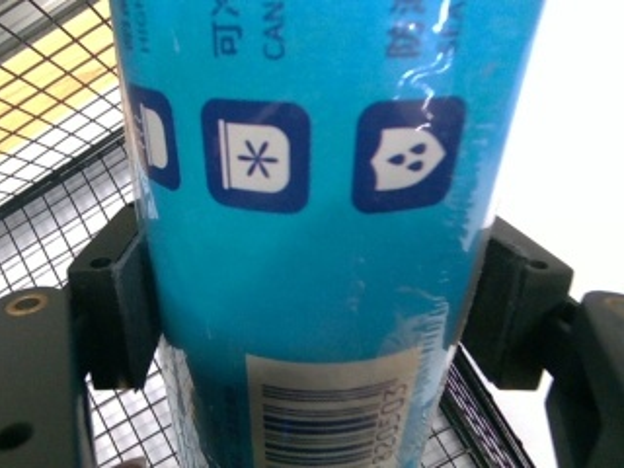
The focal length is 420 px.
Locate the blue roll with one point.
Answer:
[309,195]

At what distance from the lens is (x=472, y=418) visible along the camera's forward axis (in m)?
0.203

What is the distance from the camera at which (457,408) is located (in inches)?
8.02

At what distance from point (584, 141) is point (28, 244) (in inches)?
11.30

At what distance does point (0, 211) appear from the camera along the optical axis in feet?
0.695

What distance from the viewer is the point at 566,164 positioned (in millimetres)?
215

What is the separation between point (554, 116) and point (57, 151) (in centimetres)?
25.2

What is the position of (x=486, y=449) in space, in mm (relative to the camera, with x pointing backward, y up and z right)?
(-201, -99, 80)

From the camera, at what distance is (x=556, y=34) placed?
8.73 inches

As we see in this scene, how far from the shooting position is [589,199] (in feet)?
0.701

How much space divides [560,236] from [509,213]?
1.00 inches

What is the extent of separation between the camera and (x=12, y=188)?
0.689 ft

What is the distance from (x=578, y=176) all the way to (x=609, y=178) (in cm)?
1.4

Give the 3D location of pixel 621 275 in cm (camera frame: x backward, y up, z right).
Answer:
(-21.0, -2.0, 14.4)

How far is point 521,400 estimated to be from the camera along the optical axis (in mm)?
206
